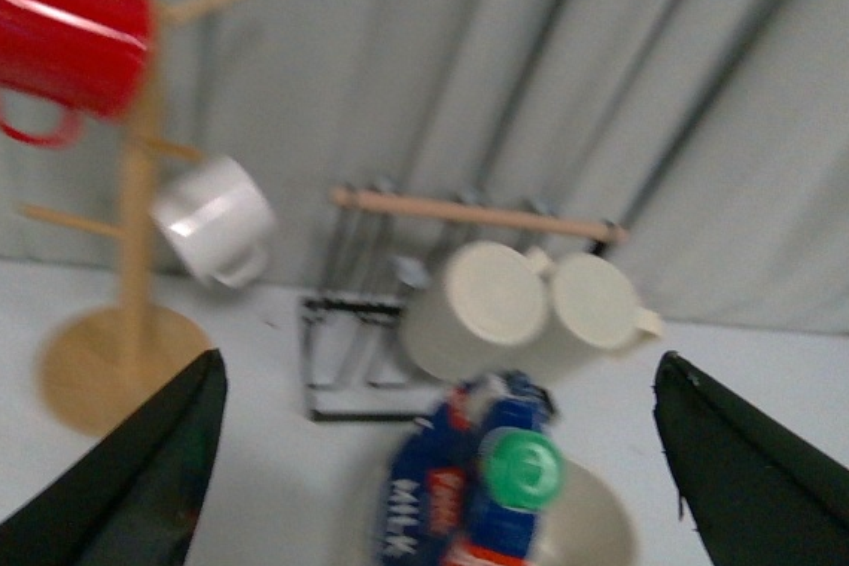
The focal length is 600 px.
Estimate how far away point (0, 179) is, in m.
0.441
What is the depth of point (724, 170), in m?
0.527
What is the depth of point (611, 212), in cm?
54.0
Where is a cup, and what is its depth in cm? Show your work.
Position in the image: (212, 213)
Endpoints: (178, 254), (263, 197)
Span in pixels = √((263 − 178)² + (254 − 197)²) = 102 px
True span ≈ 6.7 cm
Distance from the camera = focal length × true span / span in pixels = 600 × 6.7 / 102 = 39.4 cm
